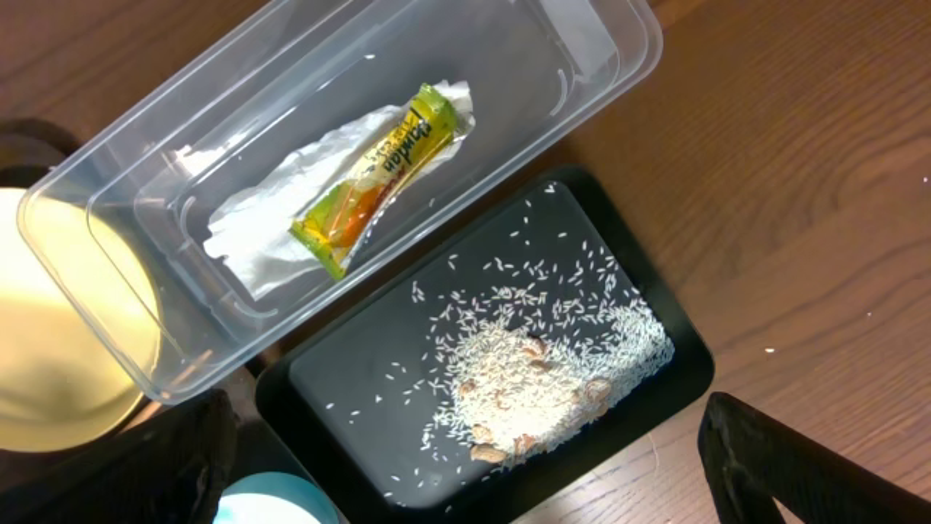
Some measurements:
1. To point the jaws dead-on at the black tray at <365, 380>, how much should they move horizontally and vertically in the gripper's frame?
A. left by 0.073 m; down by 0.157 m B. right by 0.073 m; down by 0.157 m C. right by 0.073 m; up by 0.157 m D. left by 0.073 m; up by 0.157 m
A
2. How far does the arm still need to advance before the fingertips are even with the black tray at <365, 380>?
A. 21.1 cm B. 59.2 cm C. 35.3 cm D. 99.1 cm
A
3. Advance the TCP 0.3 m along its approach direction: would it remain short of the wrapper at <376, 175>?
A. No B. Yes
A
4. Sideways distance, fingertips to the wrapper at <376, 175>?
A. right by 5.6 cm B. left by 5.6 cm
B
